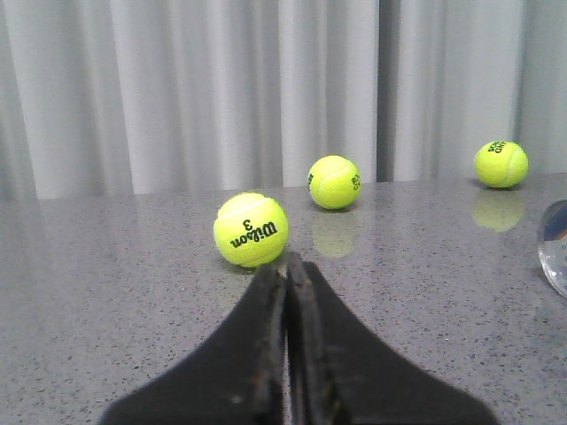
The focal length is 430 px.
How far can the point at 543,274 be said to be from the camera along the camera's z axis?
0.366 metres

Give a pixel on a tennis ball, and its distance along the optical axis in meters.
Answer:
(251, 230), 0.372 meters

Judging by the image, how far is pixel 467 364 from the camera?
0.262 metres

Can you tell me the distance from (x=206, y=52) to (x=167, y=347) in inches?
18.22

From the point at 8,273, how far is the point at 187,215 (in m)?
0.207

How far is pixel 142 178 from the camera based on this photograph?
67.0 cm

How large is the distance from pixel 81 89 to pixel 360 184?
43.5cm

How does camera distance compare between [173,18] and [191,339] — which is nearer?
[191,339]

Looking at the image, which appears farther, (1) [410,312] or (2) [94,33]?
(2) [94,33]

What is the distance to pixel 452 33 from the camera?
655mm

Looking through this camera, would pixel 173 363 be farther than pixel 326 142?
No

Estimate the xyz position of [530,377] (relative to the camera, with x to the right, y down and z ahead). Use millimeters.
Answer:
(140, 105, 249)

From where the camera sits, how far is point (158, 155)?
0.672m

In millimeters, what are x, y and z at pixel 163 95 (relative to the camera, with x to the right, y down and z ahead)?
(-182, -147, 656)

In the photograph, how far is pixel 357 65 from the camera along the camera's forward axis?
643mm

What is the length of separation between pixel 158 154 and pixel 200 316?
40.0cm

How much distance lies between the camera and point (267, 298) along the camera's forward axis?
0.097m

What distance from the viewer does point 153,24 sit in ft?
2.057
